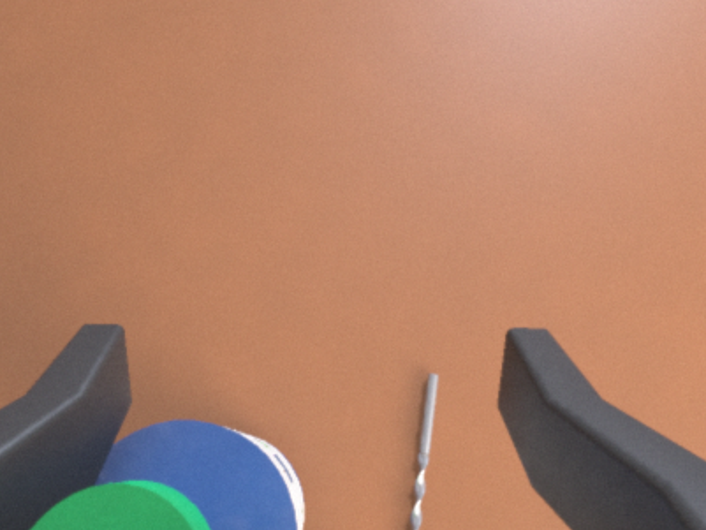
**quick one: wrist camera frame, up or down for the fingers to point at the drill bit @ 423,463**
Down

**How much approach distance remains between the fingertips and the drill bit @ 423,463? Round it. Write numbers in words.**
Seven centimetres

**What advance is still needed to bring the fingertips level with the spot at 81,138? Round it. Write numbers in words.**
Seventeen centimetres

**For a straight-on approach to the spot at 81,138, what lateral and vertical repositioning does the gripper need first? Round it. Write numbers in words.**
Left twelve centimetres, then up one centimetre

